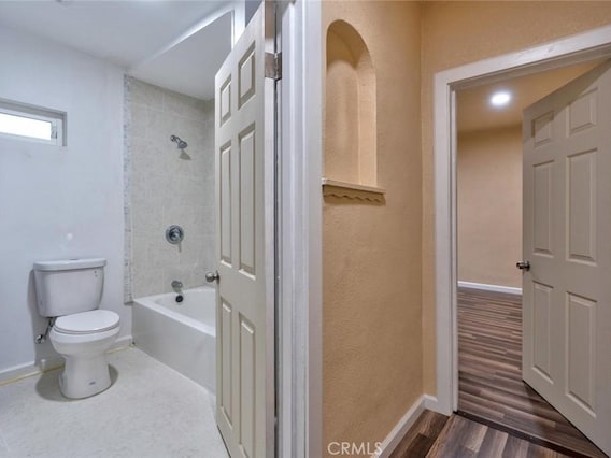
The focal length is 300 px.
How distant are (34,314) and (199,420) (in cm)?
155

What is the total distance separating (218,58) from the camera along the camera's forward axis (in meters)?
2.43

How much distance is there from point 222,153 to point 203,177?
1915 mm

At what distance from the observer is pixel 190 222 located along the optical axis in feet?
10.6

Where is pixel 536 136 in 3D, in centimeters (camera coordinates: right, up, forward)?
(151, 61, 192)

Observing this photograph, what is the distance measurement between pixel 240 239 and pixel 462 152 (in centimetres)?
480

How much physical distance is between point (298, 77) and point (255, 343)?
3.17ft

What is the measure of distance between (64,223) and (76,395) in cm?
126

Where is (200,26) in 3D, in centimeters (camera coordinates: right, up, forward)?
(-70, 137, 207)

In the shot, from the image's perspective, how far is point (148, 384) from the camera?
2.14 metres

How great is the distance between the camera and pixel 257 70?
1.10 m

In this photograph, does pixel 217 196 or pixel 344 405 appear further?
pixel 217 196

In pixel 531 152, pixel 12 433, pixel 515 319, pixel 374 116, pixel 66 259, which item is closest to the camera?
pixel 374 116

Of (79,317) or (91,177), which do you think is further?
(91,177)

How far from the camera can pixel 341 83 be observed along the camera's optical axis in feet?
4.31

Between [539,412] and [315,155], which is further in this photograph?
[539,412]

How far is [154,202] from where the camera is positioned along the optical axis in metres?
2.96

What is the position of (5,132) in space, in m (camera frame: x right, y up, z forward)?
(-2.11, 0.68, 2.23)

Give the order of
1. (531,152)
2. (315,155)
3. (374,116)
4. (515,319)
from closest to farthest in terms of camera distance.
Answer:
(315,155), (374,116), (531,152), (515,319)

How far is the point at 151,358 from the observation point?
2540 mm

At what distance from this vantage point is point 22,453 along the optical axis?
152 centimetres

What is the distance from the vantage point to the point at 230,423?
57.7 inches

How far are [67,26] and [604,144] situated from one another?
3.35m
